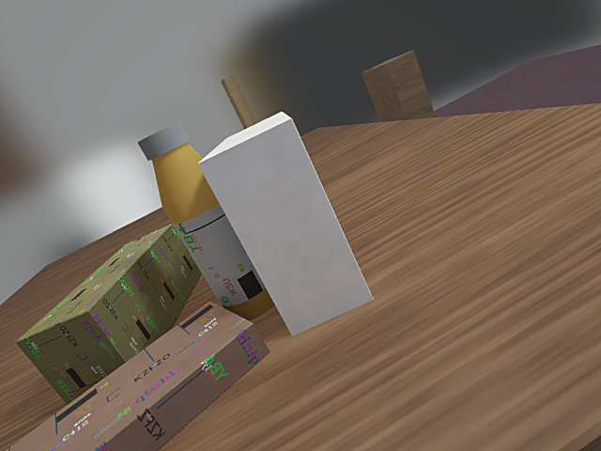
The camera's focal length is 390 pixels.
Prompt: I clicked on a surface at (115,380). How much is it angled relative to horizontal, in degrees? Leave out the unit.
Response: 0

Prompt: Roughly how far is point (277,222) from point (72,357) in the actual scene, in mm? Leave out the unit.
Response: 167

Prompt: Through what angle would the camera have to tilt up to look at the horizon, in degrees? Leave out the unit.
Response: 18

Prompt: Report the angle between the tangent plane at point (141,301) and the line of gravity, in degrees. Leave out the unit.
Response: 0

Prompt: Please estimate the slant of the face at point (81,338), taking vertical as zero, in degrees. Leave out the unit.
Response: 0

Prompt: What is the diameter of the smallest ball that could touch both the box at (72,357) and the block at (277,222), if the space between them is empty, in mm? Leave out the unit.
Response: 96

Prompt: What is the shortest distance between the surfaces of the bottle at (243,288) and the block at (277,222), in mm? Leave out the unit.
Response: 4

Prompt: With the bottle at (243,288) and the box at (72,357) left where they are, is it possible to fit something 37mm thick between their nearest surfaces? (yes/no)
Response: yes

